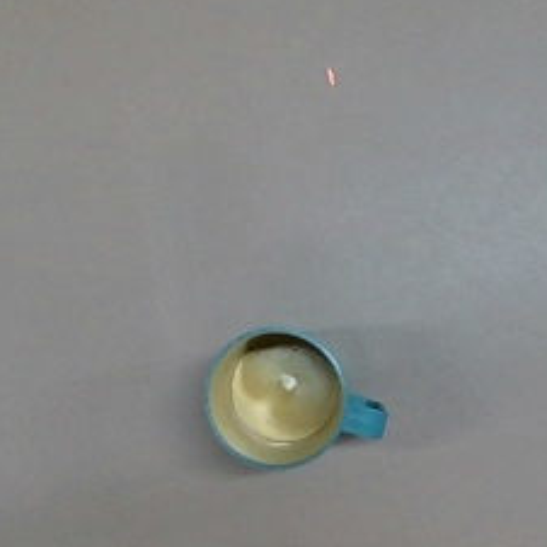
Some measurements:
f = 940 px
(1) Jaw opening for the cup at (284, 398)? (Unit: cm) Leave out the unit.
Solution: 9.2
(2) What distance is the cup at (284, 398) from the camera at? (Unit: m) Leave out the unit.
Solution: 0.621
